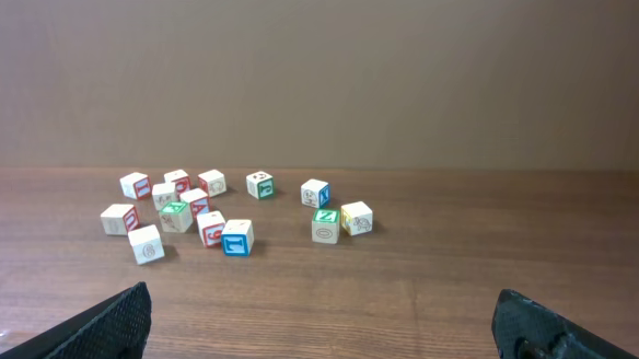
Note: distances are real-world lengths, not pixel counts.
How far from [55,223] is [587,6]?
2.674 feet

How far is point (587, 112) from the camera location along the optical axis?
56.5 cm

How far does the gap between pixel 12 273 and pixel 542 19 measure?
76.3cm

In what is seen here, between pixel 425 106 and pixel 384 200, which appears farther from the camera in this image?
pixel 425 106

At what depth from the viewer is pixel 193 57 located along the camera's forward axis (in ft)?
1.883

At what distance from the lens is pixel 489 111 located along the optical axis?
22.73 inches

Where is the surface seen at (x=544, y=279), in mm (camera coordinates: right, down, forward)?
(237, 106, 370)

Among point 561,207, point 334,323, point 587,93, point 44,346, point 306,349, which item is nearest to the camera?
point 44,346

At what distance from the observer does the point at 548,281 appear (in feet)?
1.208

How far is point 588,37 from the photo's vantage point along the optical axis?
1.697 ft

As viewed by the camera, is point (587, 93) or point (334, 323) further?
point (587, 93)

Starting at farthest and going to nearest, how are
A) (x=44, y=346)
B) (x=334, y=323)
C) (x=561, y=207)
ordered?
(x=561, y=207), (x=334, y=323), (x=44, y=346)

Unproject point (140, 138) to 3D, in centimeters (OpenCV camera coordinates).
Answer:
(-32.6, -7.5, 64.7)

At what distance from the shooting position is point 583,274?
0.377 meters

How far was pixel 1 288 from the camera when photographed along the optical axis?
37.6 cm

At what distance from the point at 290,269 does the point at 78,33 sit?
523 mm

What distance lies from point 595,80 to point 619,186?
0.172 meters

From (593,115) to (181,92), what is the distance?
68.4 centimetres

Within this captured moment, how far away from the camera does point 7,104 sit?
0.636 metres

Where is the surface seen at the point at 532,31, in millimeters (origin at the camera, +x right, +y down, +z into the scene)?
(317, -221, 519)

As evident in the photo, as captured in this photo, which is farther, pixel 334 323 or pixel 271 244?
pixel 271 244

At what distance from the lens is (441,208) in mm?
506

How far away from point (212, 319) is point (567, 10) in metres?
0.617
